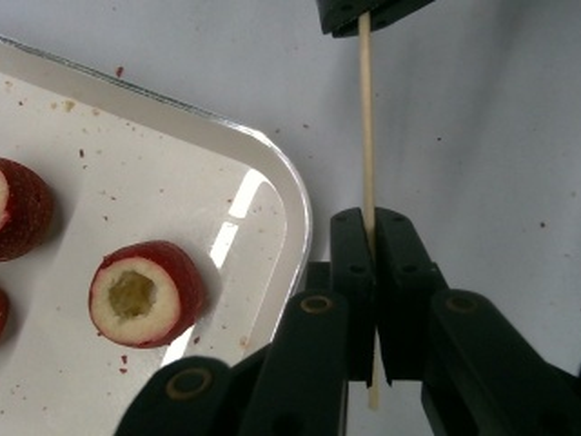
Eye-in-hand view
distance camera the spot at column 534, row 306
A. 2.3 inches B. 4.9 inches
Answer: B
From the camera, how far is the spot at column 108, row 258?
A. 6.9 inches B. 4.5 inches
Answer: B
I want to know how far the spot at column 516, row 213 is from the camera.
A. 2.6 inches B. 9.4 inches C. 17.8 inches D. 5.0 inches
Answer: D
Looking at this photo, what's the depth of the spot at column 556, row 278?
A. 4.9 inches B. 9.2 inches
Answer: A
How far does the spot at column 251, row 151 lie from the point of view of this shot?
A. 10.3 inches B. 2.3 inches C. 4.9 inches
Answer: C
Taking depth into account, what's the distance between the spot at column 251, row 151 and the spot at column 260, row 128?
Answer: 0.6 inches
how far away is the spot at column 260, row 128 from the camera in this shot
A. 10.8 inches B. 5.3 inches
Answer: B
